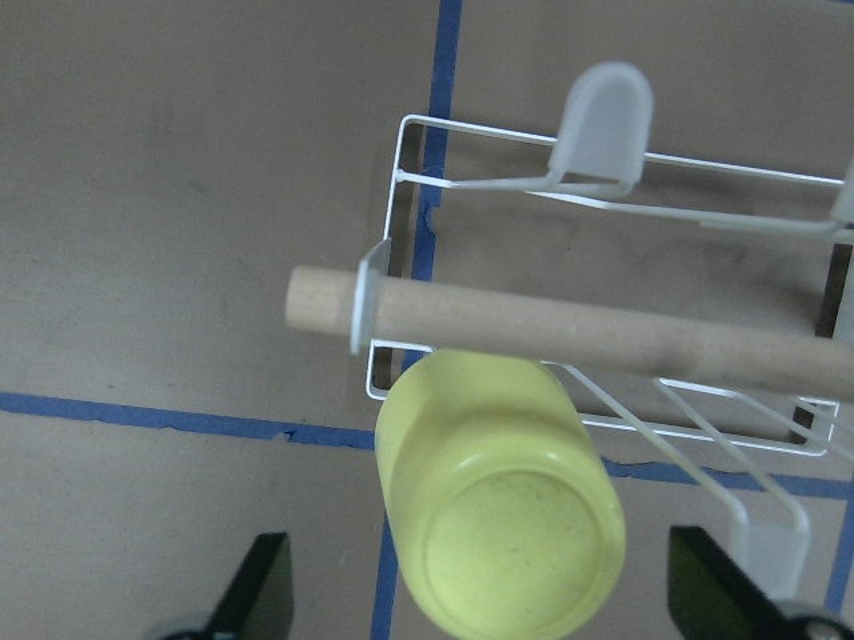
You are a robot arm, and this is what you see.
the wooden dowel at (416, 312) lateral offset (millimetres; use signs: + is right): -14
